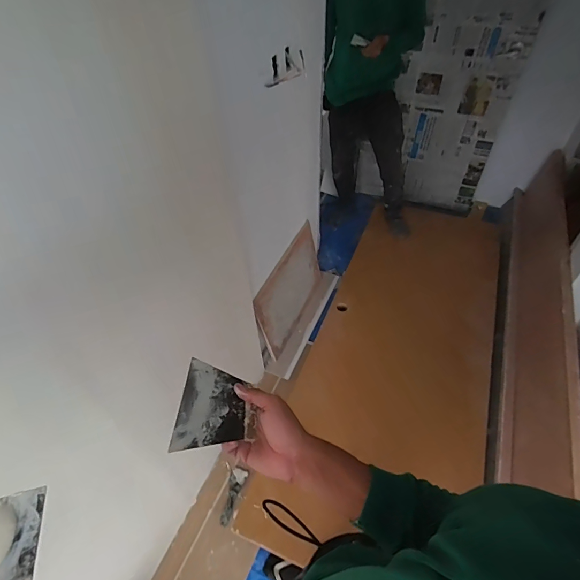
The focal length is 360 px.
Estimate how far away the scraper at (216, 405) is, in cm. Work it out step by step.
Endpoints: (193, 358), (193, 449)
Actual span ≈ 12.0 cm
Span in the image = 449 − 358 = 91 px
Distance from the camera = focal length × actual span / span in the image = 360 × 12.0 / 91 = 47.5 cm
